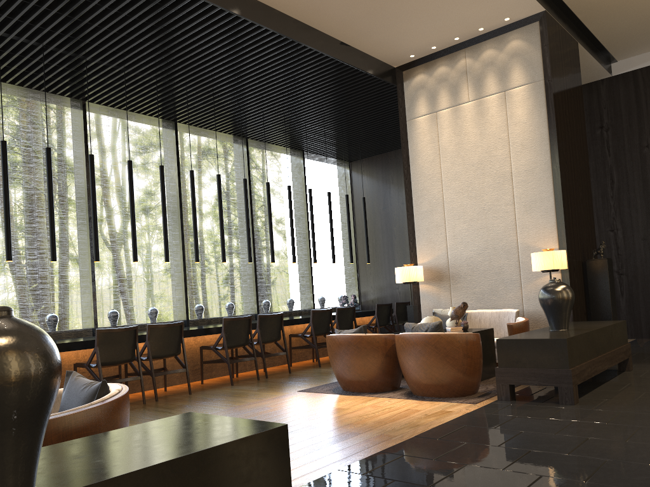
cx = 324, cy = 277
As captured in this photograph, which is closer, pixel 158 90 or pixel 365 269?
pixel 158 90

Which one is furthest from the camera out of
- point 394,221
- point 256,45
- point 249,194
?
point 394,221

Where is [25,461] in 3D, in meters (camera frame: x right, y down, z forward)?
(-0.73, 0.45, 1.36)

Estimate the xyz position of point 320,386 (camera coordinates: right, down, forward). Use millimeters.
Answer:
(-45, 1210, 6192)

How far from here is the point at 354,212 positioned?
12.3 m

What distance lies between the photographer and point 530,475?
280 cm

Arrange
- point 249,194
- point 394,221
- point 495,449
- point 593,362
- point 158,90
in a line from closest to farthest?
point 495,449 → point 593,362 → point 158,90 → point 249,194 → point 394,221

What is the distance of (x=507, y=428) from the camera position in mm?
3756

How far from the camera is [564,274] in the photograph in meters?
6.55

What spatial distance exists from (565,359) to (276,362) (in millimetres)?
4947

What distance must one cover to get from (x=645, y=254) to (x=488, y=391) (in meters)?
5.11

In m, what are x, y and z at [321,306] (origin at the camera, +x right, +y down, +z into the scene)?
(-0.07, 0.61, 11.49)

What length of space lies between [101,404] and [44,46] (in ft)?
17.7

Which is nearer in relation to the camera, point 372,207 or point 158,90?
point 158,90

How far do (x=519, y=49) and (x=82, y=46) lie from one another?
527 centimetres

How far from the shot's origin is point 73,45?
6.26 m

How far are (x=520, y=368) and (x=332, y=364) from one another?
1.91 m

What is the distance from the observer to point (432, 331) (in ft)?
16.3

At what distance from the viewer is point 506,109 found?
22.9ft

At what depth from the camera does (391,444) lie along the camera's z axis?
3602mm

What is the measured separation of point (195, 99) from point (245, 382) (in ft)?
13.3

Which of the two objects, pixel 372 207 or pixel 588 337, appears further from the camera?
pixel 372 207

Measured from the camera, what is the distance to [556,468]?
2.89 metres
